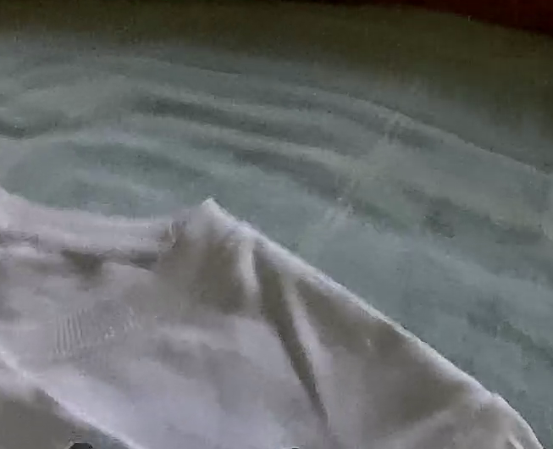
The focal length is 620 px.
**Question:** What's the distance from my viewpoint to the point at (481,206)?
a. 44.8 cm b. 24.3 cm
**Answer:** b.

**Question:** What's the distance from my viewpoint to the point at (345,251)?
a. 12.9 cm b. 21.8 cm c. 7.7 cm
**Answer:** b.

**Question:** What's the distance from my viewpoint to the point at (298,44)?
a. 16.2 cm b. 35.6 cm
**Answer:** b.

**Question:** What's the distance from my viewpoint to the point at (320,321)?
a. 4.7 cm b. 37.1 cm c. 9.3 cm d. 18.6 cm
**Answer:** d.

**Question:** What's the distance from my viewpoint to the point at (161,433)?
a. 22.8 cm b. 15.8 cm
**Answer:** b.

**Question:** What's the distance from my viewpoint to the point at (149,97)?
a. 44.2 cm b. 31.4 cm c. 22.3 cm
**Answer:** b.

